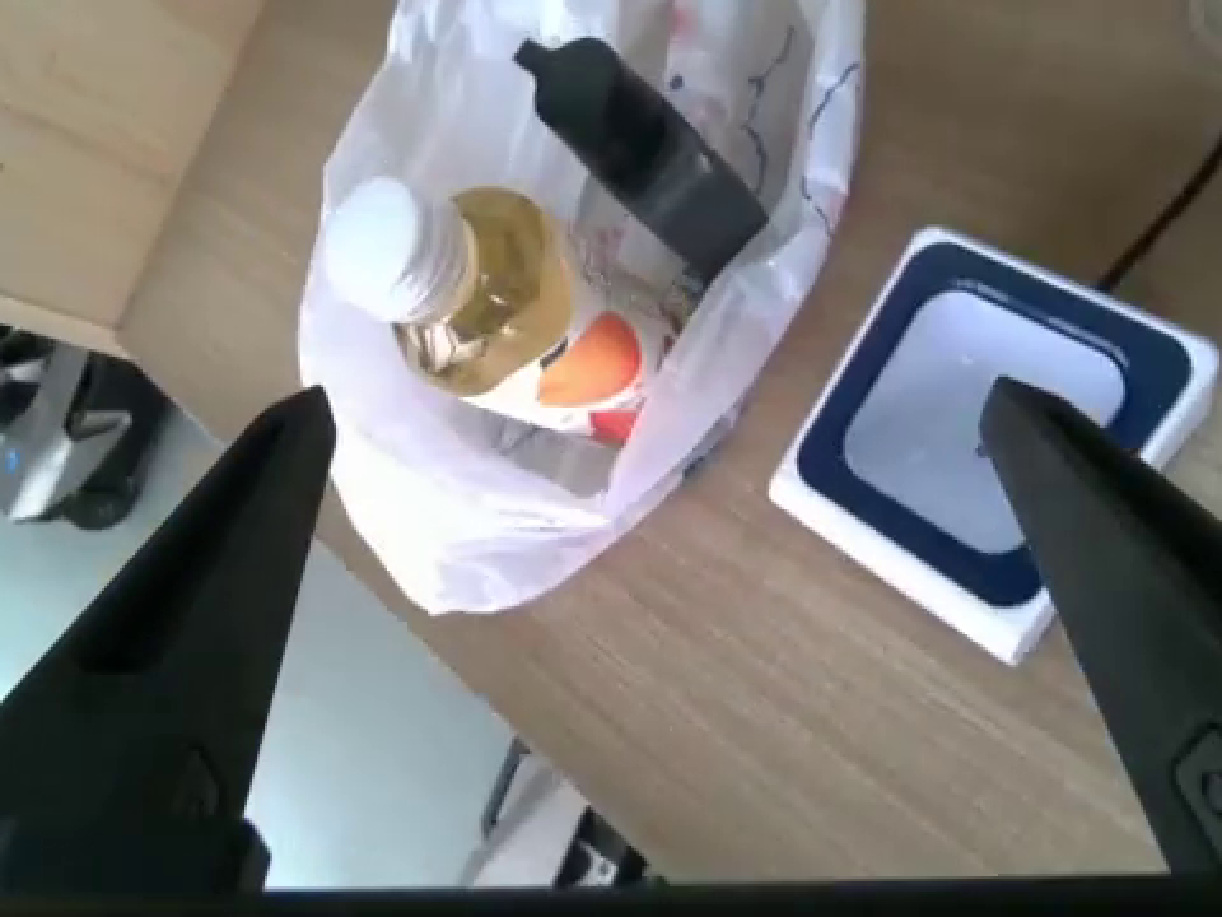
width of the bottle at (x=530, y=334) in scene: 69 millimeters
distance from the bottle at (x=530, y=334) to the bag at (x=484, y=500): 81 millimeters
